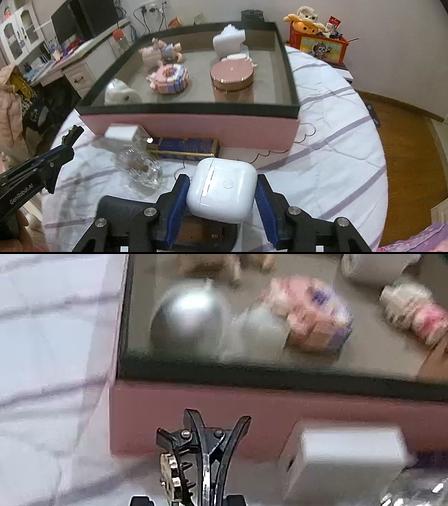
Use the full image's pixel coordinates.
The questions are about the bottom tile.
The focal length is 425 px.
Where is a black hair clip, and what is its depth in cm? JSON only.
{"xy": [210, 492], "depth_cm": 11.4}
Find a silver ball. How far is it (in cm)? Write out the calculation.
Location: (190, 323)
Opposite edges: (153, 317), (224, 322)
Size in the image = sqrt((224 - 153)^2 + (322 - 317)^2) = 71 px
Actual size: about 3.4 cm
Distance from the camera = focal length * actual size / size in the image = 425 * 3.4 / 71 = 20.4 cm
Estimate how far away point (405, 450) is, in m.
0.199
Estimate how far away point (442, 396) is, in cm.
17.3
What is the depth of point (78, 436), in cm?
19.1
